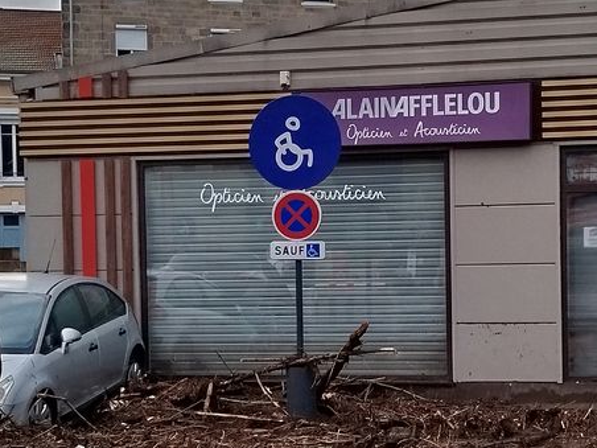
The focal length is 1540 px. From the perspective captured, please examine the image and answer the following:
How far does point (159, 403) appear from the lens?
42.0ft

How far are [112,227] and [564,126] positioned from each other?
15.2ft

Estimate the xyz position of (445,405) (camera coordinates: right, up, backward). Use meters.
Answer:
(1.30, -1.59, -13.50)

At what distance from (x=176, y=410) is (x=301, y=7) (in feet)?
138

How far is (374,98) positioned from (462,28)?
107 centimetres

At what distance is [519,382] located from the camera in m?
14.5

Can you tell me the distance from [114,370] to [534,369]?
3957 millimetres

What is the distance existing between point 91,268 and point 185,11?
37397mm

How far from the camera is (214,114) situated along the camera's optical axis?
1535 cm

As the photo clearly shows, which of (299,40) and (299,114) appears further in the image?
(299,40)

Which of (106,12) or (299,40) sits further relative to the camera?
(106,12)

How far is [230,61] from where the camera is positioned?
606 inches

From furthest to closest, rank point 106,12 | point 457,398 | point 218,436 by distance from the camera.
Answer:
point 106,12 > point 457,398 > point 218,436

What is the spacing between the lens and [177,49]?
15.3m

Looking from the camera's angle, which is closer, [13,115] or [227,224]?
[227,224]

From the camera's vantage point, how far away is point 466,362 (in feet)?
48.1

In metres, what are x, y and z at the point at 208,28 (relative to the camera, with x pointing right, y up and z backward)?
(-3.06, 6.60, -52.65)

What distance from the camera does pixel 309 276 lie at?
15.4m

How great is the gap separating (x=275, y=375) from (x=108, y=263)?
253 centimetres

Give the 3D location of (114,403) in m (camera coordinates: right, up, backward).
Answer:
(-1.53, -1.49, -12.77)

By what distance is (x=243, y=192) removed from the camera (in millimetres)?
15486

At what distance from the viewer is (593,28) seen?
14514mm

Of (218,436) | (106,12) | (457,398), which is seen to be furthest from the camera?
(106,12)
